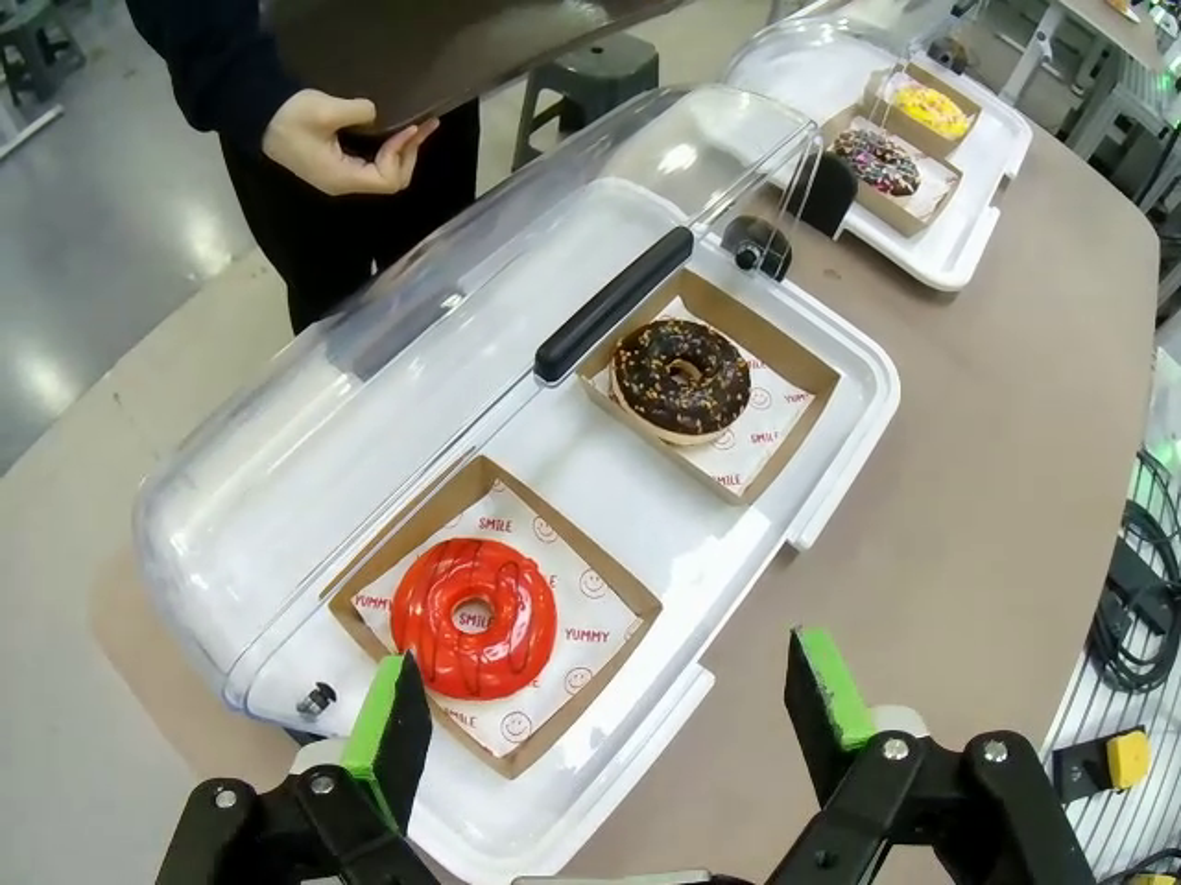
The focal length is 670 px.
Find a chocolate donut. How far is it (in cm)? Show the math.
Location: (678, 373)
Endpoints: (635, 332), (728, 425)
Apparent size = sqrt((728 - 635)^2 + (425 - 332)^2) = 132 px
True size ≈ 8.9 cm
Depth = focal length * true size / apparent size = 670 * 8.9 / 132 = 45.2 cm
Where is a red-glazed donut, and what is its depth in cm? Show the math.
Location: (489, 664)
Endpoints: (392, 619), (556, 619)
Apparent size = 556 - 392 = 164 px
True size ≈ 9.2 cm
Depth = focal length * true size / apparent size = 670 * 9.2 / 164 = 37.6 cm
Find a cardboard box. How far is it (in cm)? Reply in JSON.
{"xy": [724, 312], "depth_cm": 48.0}
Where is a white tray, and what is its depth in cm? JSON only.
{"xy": [825, 87], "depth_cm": 64.9}
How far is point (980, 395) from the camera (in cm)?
50.3
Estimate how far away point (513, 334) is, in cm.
25.8
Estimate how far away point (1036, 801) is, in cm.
7.1
